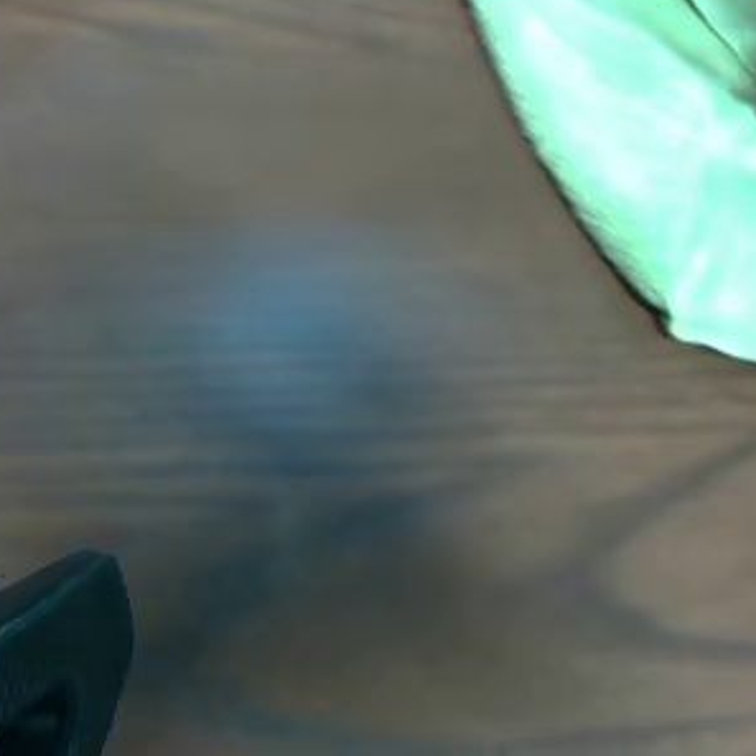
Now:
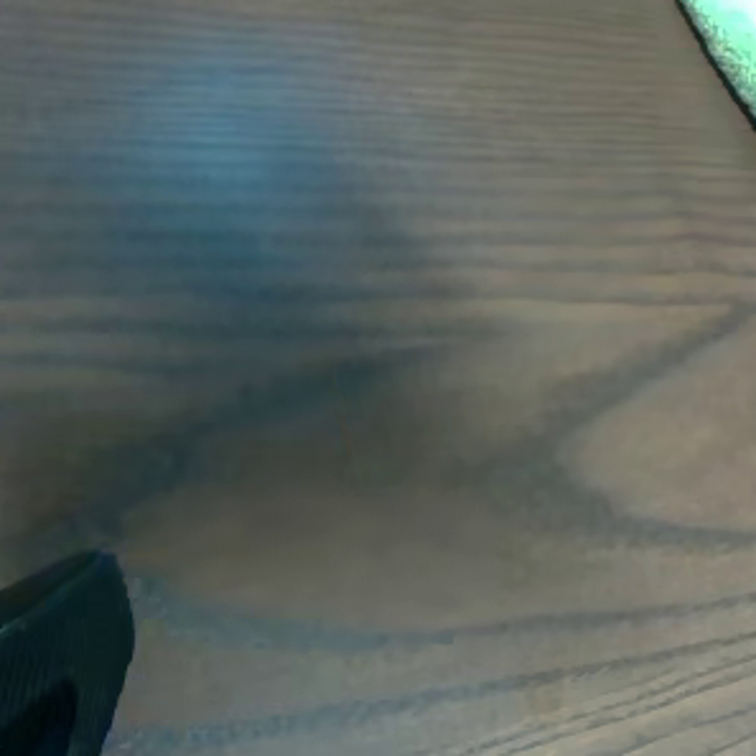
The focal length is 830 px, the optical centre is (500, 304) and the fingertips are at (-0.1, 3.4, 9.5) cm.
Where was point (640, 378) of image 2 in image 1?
[667, 500]
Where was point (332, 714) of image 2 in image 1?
out of view
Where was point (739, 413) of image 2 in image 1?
out of view
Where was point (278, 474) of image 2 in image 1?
[342, 596]
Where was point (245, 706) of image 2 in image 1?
out of view
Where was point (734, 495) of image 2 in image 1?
out of view
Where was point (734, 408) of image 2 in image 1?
out of view
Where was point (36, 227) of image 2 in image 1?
[133, 387]
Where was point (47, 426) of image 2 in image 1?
[146, 556]
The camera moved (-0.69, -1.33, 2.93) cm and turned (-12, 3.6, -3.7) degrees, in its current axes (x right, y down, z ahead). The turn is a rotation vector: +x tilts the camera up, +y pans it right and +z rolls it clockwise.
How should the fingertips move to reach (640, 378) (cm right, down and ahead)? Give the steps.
In image 1: (667, 500)
Lens distortion: small
Corrected for the turn = (667, 500) rotated by (12, -3.6, 3.7) degrees = (602, 330)
Shift in y = 330 − 378 = -48 px
Pixels from centre = 330 − 304 = 26 px
Depth = (focal length × move down − pixels from centre × move ahead) / shift = (830 × (-1.33) − 26 × 2.93) / (-48) = (-1103.9 − 76.18) / (-48) = -1180.08 / (-48) = 24.6 cm
Right of the camera = (x − centre x) × depth / focal length = (640 − 500) × 24.6 / 830 = 4.1 cm
Down from the camera = (y − centre y) × depth / focal length = (378 − 304) × 24.6 / 830 = 2.2 cm
Offset = (right, down, depth) − fingertips = (4.1, 2.2, 24.6) − (-0.1, 3.4, 9.5) = (4.2, -1.2, 15.1) cm
Between the fingers? no
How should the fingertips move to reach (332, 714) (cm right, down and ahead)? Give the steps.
In image 1: out of view, so can't triangulate
Depth ≈ 18.4 cm
Right of the camera = (x − centre x) × depth / focal length = (332 − 500) × 18.4 / 830 = -3.7 cm
Down from the camera = (y − centre y) × depth / focal length = (714 − 304) × 18.4 / 830 = 9.1 cm
Offset = (right, down, depth) − fingertips = (-3.7, 9.1, 18.4) − (-0.1, 3.4, 9.5) = (-3.6, 5.7, 8.9) cm
Between the fingers? no
